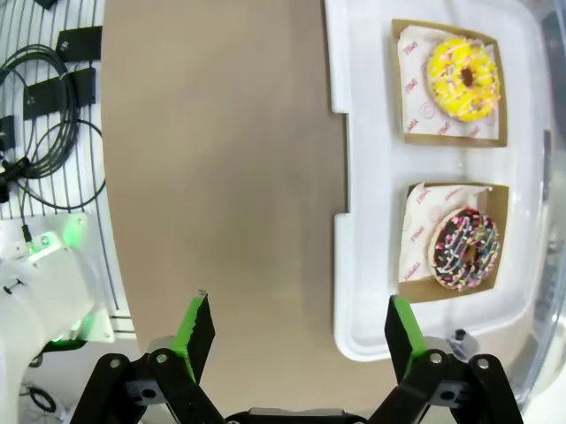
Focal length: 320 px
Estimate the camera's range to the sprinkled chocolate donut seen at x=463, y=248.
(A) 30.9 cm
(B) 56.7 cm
A
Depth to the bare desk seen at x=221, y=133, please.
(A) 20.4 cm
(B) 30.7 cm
B
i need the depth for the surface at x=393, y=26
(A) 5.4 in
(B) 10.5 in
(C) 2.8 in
B
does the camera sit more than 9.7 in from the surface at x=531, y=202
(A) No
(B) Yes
B
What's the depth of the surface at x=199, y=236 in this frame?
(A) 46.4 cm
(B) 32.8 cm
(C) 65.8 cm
B
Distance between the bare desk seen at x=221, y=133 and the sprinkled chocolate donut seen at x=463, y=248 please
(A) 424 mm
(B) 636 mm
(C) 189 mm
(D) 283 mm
D
